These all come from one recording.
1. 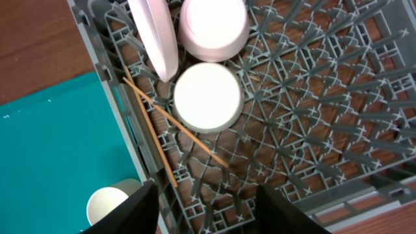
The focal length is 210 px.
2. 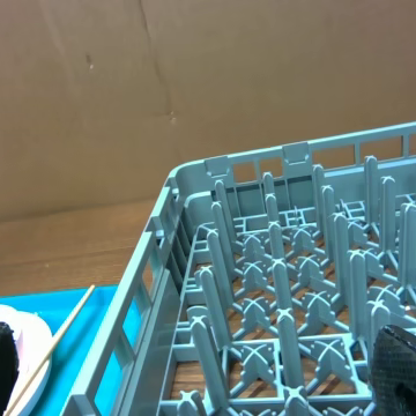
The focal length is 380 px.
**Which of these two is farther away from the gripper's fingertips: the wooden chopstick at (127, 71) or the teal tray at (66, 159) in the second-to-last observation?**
the teal tray

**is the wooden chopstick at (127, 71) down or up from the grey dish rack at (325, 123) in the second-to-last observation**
up

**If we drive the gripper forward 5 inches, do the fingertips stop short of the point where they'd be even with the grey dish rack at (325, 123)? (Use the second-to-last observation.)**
yes

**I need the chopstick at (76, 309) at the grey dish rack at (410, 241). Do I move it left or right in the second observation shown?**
right

